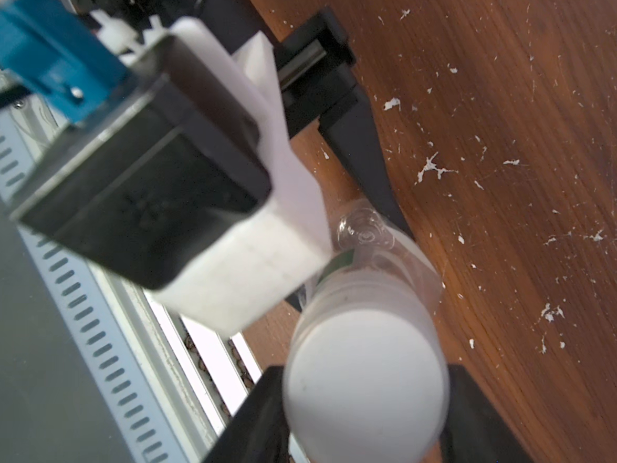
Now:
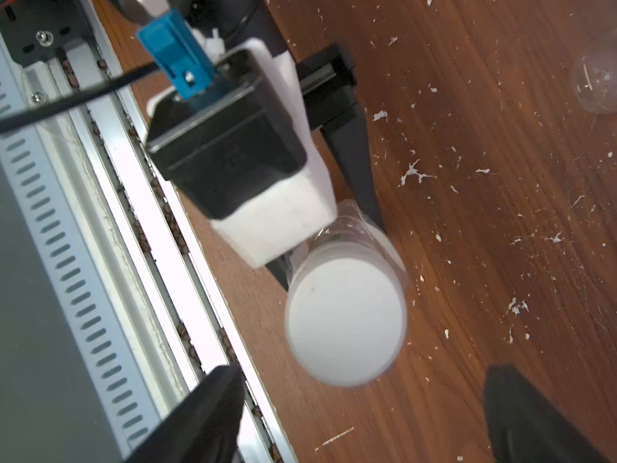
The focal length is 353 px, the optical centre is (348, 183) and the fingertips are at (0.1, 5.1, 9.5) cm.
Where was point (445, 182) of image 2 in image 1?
[468, 177]
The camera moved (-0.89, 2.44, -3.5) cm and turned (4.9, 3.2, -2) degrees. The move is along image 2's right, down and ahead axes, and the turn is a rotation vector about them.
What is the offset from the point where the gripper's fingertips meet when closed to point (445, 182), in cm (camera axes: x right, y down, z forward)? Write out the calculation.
Match in image 1: (468, 177)
Lens distortion: small
Corrected for the turn = (468, 177) rotated by (-4.9, -3.2, 2) degrees = (446, 211)
Disparity in y = 211 − 182 = 29 px
Pixels from centre = 211 − 183 = 28 px
Depth = (focal length × move down − pixels from centre × move ahead) / disparity = (353 × 2.44 − 28 × (-3.5)) / 29 = (861.32 − (-98)) / 29 = 959.32 / 29 = 33.1 cm
Right of the camera = (x − centre x) × depth / focal length = (445 − 348) × 33.1 / 353 = 9.1 cm
Down from the camera = (y − centre y) × depth / focal length = (182 − 183) × 33.1 / 353 = -0.1 cm
From the fingertips = (right, down, depth) − fingertips = (9.1, -0.1, 33.1) − (0.1, 5.1, 9.5) = (9.0, -5.2, 23.6) cm
Between the fingers? no
